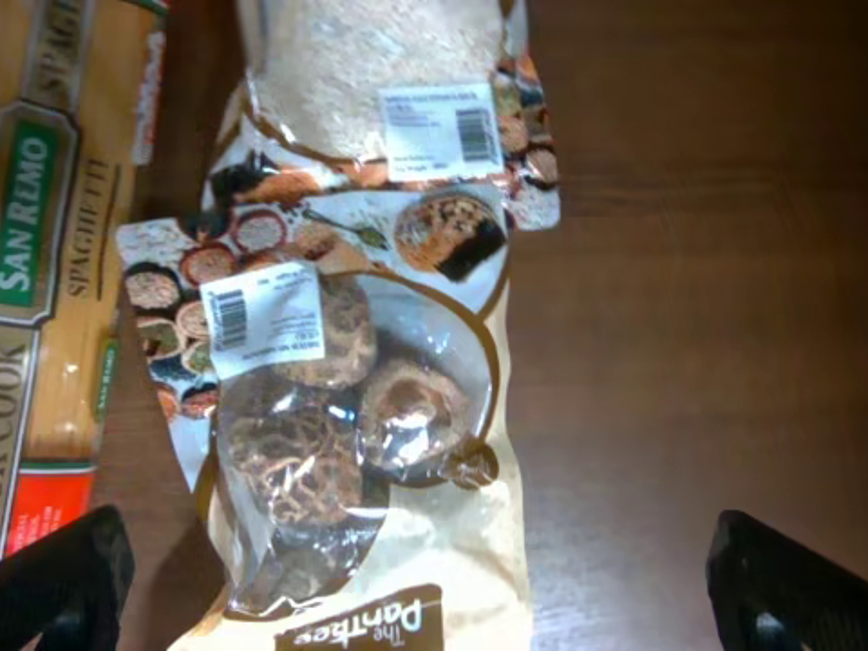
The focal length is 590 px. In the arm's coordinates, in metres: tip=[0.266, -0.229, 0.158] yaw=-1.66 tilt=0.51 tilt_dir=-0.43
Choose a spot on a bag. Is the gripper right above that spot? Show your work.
Bag: at (315, 290)
Going straight down, the gripper lands at: (356, 431)
Offset right in the image: about -0.017 m
Offset up in the image: about 0.055 m
Image right, in the arm's axes = (cos(yaw), sin(yaw)) = (cos(-1.66), sin(-1.66)) = (-0.089, -0.996)
Image up, in the arm's axes = (-sin(yaw), cos(yaw)) = (0.996, -0.089)
Move = offset right * image right + offset up * image up = -0.017 * (-0.089, -0.996) + 0.055 * (0.996, -0.089) = (0.056, 0.012) m
Goal = tip + move = (0.266, -0.229) + (0.056, 0.012) = (0.322, -0.217) m
Distance to move = sqrt(0.056^2 + 0.012^2) = 0.057 m
Lined up (within 0.02 m)? 0.057 >= 0.02, so no
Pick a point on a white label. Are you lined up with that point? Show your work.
White label: at (440, 120)
Going straight down, the gripper lands at: (356, 431)
Offset right in the image: about 0.034 m
Offset up in the image: about 0.130 m
Image right, in the arm's axes = (cos(yaw), sin(yaw)) = (cos(-1.66), sin(-1.66)) = (-0.089, -0.996)
Image up, in the arm's axes = (-sin(yaw), cos(yaw)) = (0.996, -0.089)
Move = offset right * image right + offset up * image up = 0.034 * (-0.089, -0.996) + 0.130 * (0.996, -0.089) = (0.126, -0.045) m
Goal = tip + move = (0.266, -0.229) + (0.126, -0.045) = (0.392, -0.274) m
Distance to move = sqrt(0.126^2 + (-0.045)^2) = 0.134 m
Lined up (within 0.02 m)? 0.134 >= 0.02, so no
